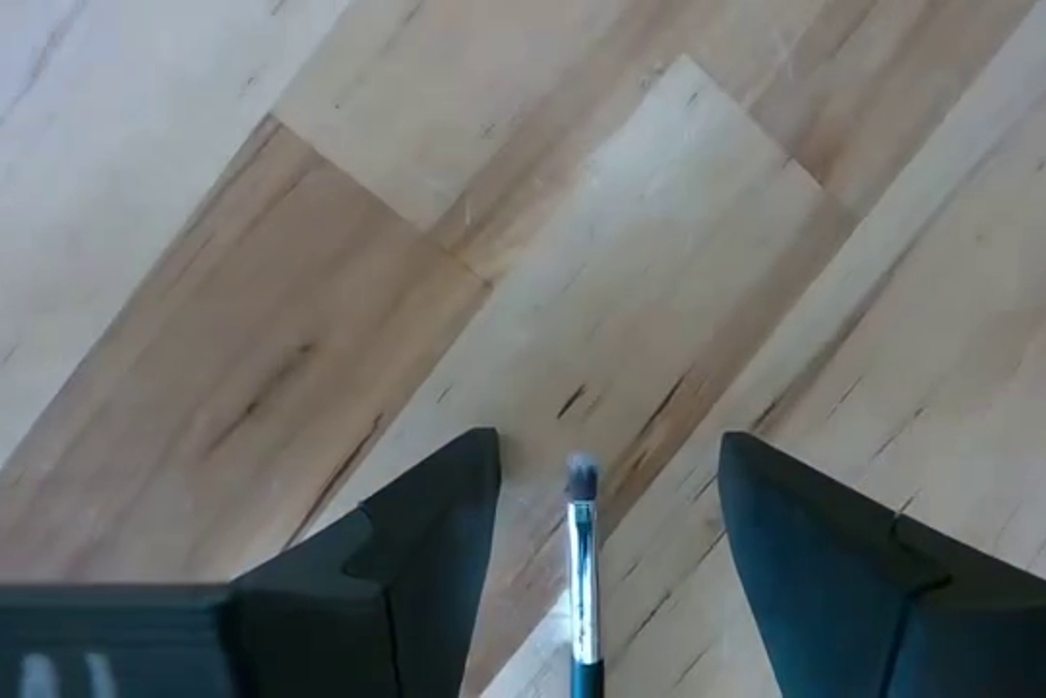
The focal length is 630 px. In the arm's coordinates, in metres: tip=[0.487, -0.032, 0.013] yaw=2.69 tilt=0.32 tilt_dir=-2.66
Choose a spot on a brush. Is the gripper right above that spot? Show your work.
Brush: at (580, 572)
Where the gripper would land: (618, 463)
Error right in the image ≈ -0.007 m
Error up in the image ≈ -0.021 m
Image right, in the arm's axes = (cos(yaw), sin(yaw)) = (cos(2.69), sin(2.69)) = (-0.900, 0.436)
Image up, in the arm's axes = (-sin(yaw), cos(yaw)) = (-0.436, -0.900)
Move = error right × image right + error up × image up = -0.007 × (-0.900, 0.436) + (-0.021) × (-0.436, -0.900) = (0.015, 0.016) m
Target = tip + move = (0.487, -0.032) + (0.015, 0.016) = (0.502, -0.016) m
Distance to move = √(0.015² + 0.016²) = 0.022 m
Lined up (within 0.02 m)? 0.022 ≥ 0.02, so no
